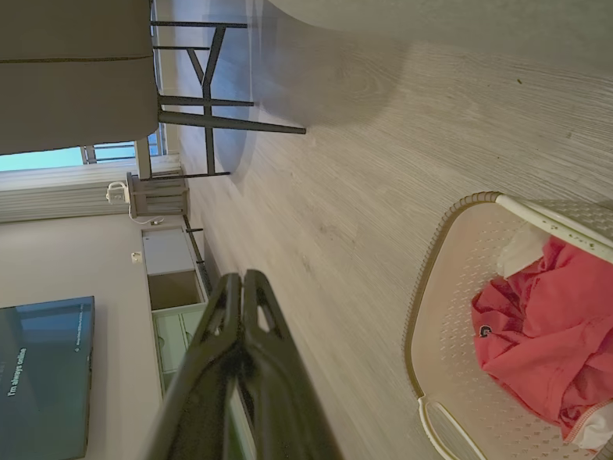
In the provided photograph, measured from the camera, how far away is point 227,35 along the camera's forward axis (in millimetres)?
1619

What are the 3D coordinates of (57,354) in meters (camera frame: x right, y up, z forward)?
(-1.397, -0.708, 1.966)

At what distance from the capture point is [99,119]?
0.829 metres

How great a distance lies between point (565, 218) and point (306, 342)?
3.326 feet

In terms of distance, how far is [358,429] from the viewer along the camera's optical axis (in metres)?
1.016

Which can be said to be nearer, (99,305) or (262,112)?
(262,112)

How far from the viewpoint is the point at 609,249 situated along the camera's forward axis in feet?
1.024

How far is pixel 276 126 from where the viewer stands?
1057mm

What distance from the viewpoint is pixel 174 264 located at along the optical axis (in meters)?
2.372

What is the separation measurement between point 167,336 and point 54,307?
99.2 centimetres

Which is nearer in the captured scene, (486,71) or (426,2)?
(426,2)

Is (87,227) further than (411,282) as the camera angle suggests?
Yes

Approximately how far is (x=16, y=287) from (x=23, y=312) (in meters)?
0.453

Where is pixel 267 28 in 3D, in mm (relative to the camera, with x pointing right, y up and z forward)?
(-127, 659, 1224)

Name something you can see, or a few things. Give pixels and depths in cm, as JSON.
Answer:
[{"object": "dark screen", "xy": [13, 385], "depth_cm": 176.4}]

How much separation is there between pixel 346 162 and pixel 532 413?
0.576 m

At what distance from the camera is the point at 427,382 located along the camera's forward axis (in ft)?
1.712

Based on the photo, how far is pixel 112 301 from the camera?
2.506 metres
